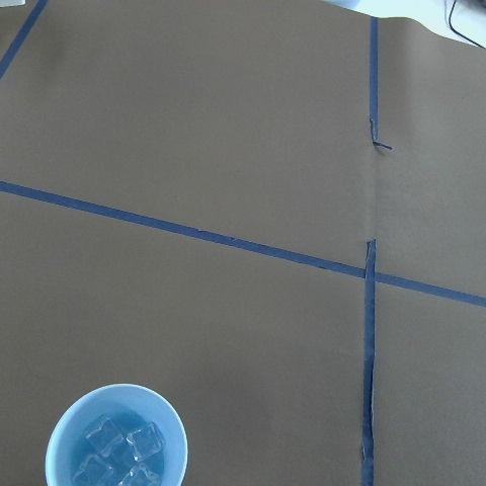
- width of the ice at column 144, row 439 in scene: 0.023 meters.
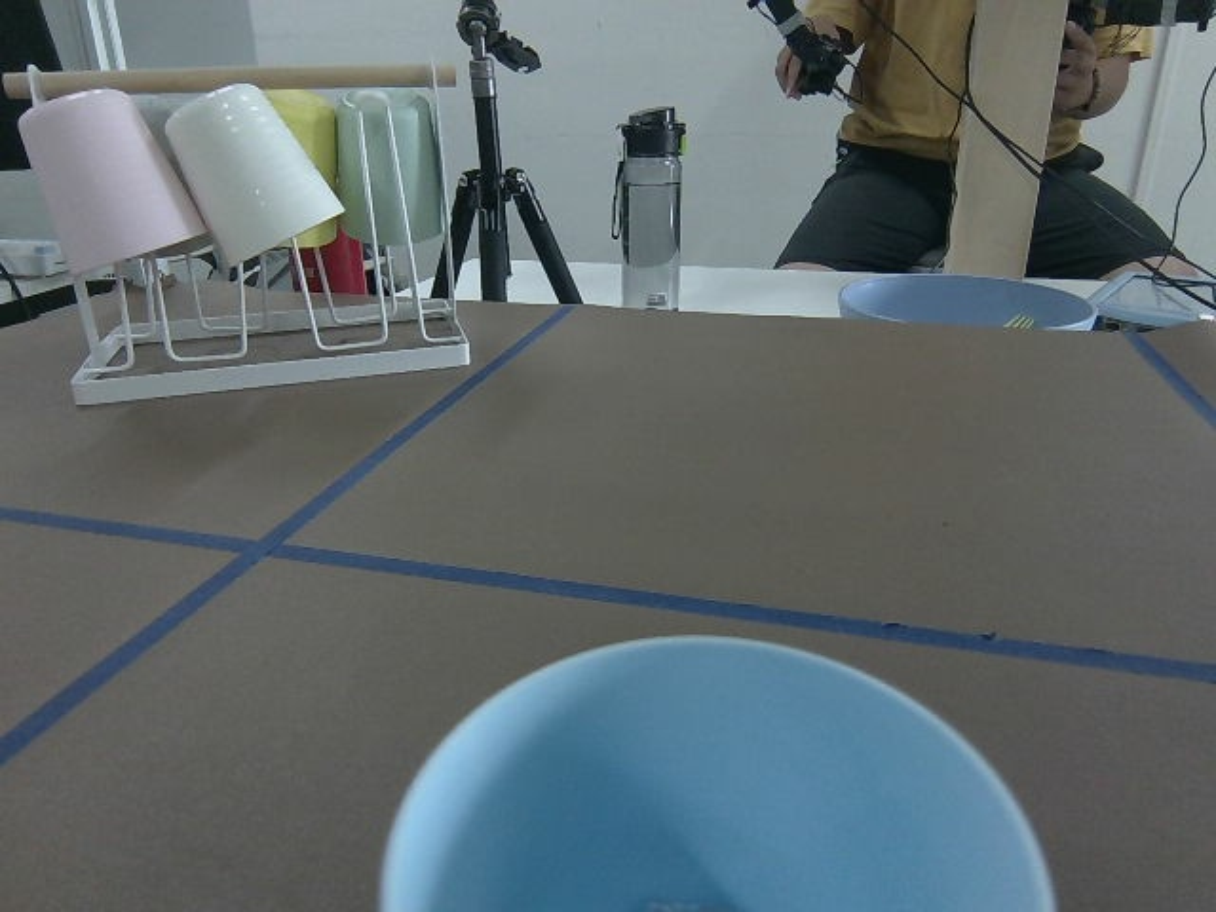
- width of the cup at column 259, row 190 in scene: 0.064 meters.
